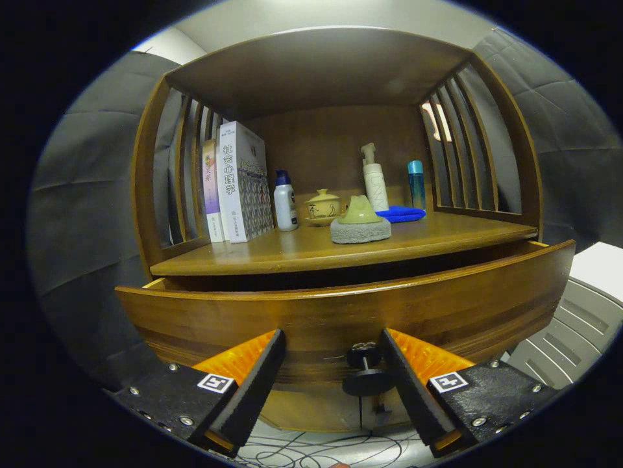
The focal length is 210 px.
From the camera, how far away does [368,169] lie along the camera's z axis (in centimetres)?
43.2

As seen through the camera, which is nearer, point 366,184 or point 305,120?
point 366,184

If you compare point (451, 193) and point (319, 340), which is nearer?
point (319, 340)

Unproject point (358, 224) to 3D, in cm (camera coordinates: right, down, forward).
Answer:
(5.5, -1.3, 24.6)

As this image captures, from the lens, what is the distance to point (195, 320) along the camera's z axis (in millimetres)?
149

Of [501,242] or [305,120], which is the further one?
[305,120]

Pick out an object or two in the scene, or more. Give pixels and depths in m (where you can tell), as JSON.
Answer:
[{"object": "lidded ceramic cup", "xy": [322, 207], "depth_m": 0.417}, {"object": "pump bottle", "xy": [374, 179], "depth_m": 0.429}, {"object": "wooden drawer", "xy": [339, 305], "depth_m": 0.132}, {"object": "countertop stand books", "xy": [239, 185], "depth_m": 0.338}, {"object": "blue tube", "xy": [416, 184], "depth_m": 0.410}, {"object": "small dark knob", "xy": [366, 372]}]

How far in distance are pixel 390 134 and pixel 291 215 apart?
0.37 metres

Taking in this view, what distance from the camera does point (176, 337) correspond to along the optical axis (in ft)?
0.52

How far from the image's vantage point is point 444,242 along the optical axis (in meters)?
0.19

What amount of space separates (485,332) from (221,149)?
0.47m

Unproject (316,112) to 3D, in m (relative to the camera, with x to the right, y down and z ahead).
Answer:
(0.004, -0.384, 0.494)

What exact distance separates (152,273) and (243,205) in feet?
0.66

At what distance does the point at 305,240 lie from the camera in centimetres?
30.7

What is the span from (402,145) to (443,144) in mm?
127

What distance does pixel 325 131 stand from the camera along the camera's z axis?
19.78 inches

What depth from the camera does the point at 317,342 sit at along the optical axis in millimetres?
137

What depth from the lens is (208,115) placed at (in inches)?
14.82
